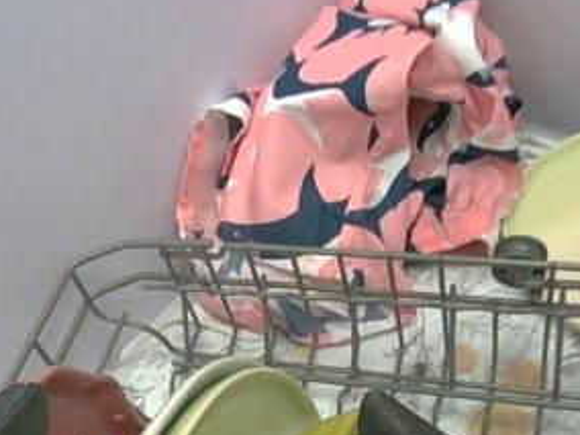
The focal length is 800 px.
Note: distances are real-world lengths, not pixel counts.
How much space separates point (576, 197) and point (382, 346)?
0.180 meters

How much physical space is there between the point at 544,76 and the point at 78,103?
382 millimetres

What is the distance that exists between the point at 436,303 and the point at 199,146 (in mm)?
213

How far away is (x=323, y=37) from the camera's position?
0.588m

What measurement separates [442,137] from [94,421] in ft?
1.071

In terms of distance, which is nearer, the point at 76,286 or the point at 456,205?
the point at 76,286

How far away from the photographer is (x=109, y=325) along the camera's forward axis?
21.50 inches

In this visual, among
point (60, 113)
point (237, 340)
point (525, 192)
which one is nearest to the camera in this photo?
point (60, 113)

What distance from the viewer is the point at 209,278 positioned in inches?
20.99

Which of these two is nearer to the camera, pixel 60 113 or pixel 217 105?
pixel 60 113

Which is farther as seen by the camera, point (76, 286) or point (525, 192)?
point (525, 192)

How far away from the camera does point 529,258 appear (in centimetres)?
45.5

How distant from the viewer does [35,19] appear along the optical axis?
1.463ft

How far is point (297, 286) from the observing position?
1.667 ft

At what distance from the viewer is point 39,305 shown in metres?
0.512

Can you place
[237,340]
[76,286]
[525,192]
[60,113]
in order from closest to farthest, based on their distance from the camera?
1. [60,113]
2. [76,286]
3. [237,340]
4. [525,192]

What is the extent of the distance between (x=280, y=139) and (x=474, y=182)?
139 mm

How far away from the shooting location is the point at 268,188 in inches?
21.60

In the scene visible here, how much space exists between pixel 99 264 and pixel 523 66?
0.380 metres

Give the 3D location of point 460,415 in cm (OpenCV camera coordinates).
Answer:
(10.4, 12.1, 49.1)

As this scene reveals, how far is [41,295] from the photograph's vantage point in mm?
509

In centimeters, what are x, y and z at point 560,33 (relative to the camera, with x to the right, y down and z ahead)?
(20.2, -13.6, 64.4)

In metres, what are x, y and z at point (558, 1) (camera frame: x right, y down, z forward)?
(0.195, -0.157, 0.630)
